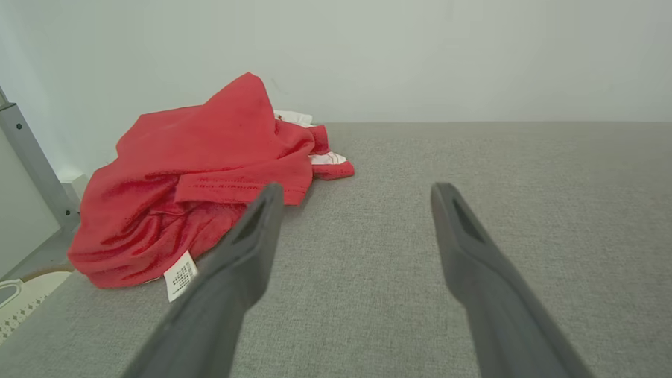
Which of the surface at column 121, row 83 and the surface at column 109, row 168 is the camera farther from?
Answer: the surface at column 121, row 83
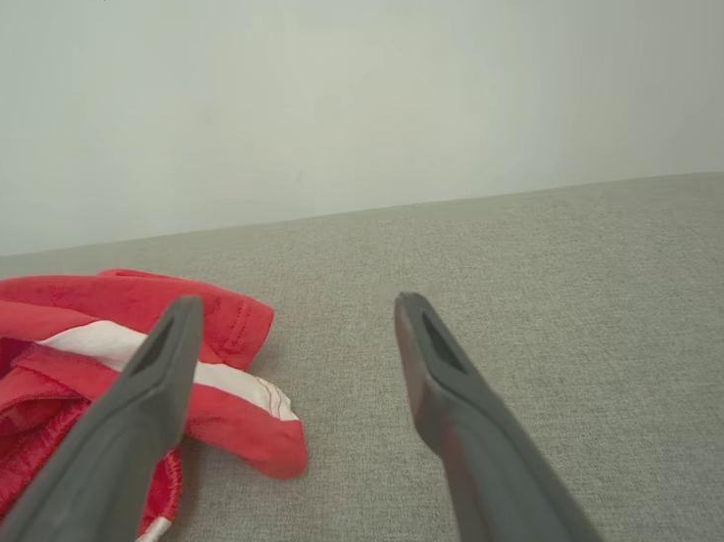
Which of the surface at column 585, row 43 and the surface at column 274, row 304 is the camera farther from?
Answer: the surface at column 585, row 43
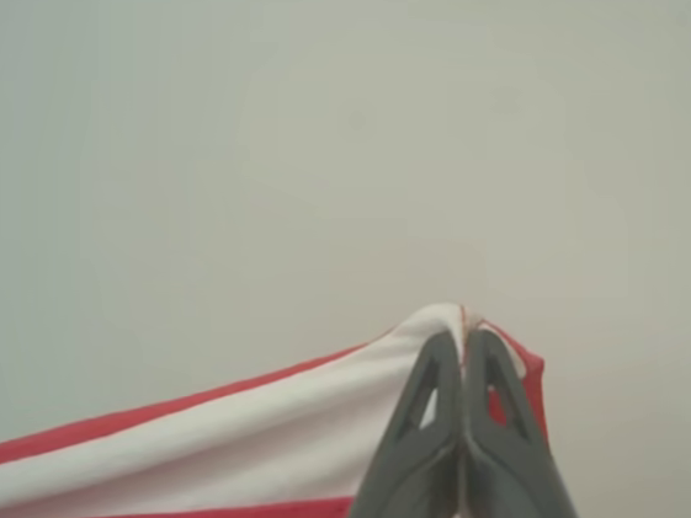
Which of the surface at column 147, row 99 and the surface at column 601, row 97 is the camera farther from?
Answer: the surface at column 147, row 99
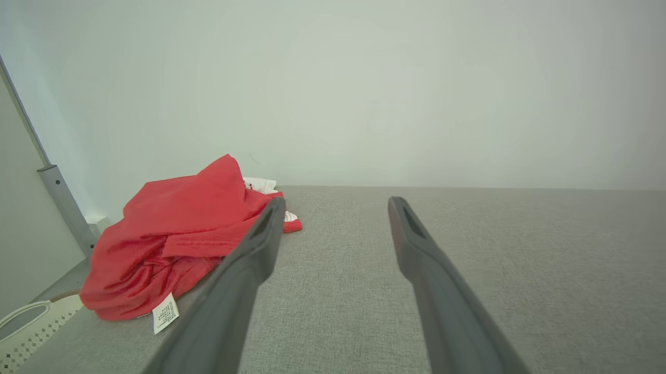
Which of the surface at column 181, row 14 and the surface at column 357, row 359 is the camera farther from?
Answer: the surface at column 181, row 14
